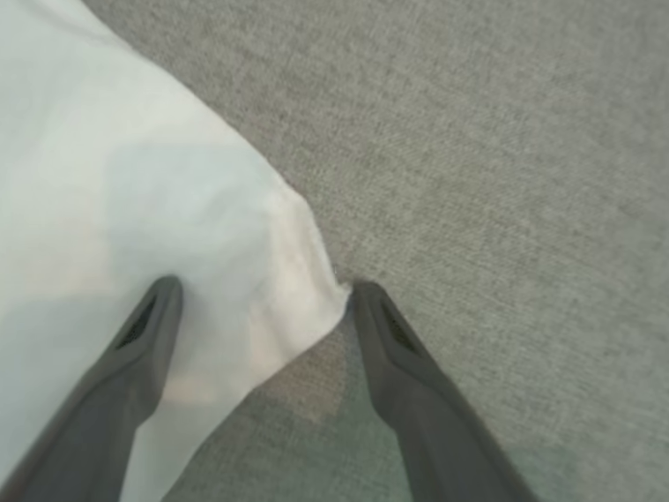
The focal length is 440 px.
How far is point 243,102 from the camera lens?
0.088 meters

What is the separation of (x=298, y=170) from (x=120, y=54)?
4.4cm

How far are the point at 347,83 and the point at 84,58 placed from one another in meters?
0.056

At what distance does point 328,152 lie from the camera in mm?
93

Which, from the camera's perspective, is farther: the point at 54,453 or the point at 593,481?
the point at 593,481

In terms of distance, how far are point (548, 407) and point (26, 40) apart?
0.468 ft

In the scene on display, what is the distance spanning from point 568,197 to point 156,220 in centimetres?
9.3

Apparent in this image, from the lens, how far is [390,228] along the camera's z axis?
98mm

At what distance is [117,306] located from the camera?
8.7 centimetres

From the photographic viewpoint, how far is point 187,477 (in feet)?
0.291

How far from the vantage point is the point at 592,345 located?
0.113 m

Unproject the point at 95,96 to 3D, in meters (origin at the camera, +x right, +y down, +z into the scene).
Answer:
(-0.050, -0.033, 0.083)

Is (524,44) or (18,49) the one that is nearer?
(18,49)

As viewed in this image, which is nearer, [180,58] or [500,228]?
[180,58]

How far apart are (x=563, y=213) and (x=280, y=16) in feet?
0.252

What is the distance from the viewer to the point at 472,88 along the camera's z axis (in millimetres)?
102

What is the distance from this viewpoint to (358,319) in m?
0.095

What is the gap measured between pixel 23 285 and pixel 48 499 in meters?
0.050

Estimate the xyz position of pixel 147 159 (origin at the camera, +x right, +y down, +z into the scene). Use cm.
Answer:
(-3.9, -1.9, 8.6)

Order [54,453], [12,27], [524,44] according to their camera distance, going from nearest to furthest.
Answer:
[54,453] → [12,27] → [524,44]

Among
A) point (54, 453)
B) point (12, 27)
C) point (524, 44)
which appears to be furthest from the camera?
point (524, 44)

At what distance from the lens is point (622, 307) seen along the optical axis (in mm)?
115

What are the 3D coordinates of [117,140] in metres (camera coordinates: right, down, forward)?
(-0.045, -0.023, 0.084)
